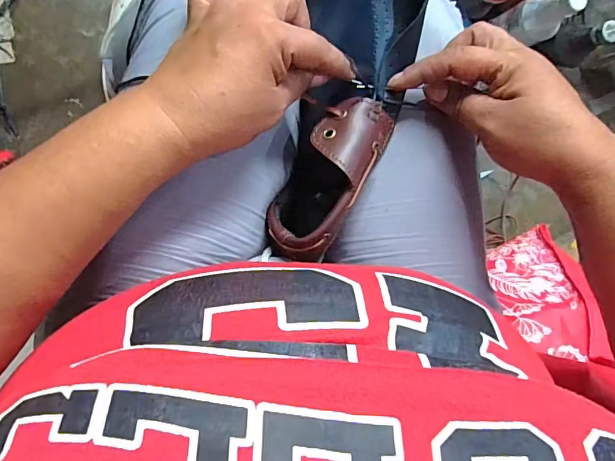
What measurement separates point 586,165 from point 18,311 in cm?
31.1

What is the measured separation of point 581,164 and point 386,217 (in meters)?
0.122

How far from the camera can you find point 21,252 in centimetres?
20.9

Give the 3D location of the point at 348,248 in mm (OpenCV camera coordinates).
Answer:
(30, 12, 327)

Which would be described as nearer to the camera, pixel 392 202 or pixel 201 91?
pixel 201 91

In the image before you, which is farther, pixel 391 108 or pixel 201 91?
pixel 391 108

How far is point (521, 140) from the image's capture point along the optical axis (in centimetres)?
26.3

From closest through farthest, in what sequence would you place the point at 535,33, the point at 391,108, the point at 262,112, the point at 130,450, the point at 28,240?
the point at 130,450 → the point at 28,240 → the point at 262,112 → the point at 391,108 → the point at 535,33

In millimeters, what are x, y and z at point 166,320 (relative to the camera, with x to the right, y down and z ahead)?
(-67, 42, 211)

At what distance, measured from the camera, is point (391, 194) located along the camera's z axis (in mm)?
317

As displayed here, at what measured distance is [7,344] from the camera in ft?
0.728

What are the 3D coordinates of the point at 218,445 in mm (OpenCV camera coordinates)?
(-27, 64, 136)

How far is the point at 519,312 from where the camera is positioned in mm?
474

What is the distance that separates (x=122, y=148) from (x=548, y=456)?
216 mm

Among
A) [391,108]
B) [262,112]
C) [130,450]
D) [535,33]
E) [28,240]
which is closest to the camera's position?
[130,450]

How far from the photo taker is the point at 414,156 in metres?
0.316

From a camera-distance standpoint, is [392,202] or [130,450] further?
[392,202]

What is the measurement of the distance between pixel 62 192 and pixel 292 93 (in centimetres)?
14.0

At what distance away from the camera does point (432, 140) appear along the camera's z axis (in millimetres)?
315

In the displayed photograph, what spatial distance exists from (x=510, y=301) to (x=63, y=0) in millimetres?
747

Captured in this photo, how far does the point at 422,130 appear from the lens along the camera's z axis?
1.030 feet

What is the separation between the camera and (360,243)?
0.323 m

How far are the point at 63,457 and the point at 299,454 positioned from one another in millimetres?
68
